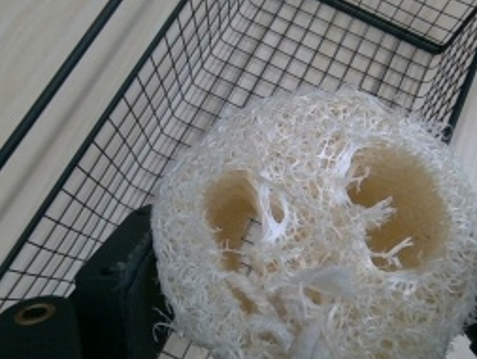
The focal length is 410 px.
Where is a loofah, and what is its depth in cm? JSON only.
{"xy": [319, 233], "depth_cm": 6.2}
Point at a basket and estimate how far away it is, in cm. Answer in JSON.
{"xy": [261, 36], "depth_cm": 29.4}
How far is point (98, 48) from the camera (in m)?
0.28
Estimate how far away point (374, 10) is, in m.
0.31
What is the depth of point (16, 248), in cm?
16.9
